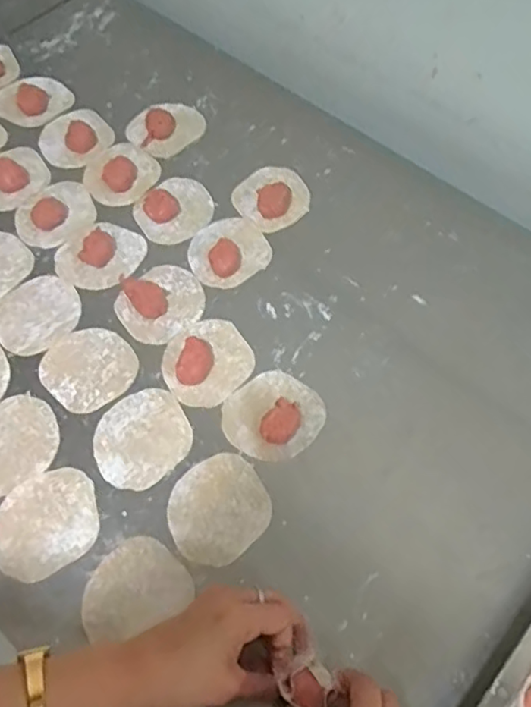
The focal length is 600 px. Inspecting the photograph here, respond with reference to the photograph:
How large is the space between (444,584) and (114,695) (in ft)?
0.85

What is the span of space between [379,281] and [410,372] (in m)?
0.10

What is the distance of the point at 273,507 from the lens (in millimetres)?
507

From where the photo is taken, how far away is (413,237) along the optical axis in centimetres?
64.2

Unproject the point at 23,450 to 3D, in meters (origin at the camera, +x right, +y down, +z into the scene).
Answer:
(-0.212, 0.084, 0.535)

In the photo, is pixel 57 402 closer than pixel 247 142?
Yes

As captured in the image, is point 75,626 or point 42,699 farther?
point 75,626

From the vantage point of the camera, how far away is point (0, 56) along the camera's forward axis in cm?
75.6

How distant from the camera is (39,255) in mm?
633

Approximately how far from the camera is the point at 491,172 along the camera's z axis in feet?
2.25

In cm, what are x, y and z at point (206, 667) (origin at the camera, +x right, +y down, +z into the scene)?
(-3.8, 20.1, 39.1)

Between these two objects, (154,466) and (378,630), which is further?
(154,466)

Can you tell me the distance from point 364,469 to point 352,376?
8.9 cm

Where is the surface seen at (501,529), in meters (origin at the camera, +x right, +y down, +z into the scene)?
(0.197, 0.147, 0.502)

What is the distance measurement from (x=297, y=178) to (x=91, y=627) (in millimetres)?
482

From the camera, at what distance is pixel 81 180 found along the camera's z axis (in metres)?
0.68

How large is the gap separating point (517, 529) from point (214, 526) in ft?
0.83

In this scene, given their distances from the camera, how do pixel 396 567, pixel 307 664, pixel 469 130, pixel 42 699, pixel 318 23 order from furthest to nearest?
1. pixel 318 23
2. pixel 469 130
3. pixel 396 567
4. pixel 307 664
5. pixel 42 699

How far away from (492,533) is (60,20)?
2.646 ft

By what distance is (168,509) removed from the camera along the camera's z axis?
0.51 meters

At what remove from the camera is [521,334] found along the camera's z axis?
0.59 metres

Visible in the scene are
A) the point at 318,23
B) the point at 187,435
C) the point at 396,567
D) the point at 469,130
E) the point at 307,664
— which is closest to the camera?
the point at 307,664

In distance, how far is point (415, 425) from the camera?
54.7 cm
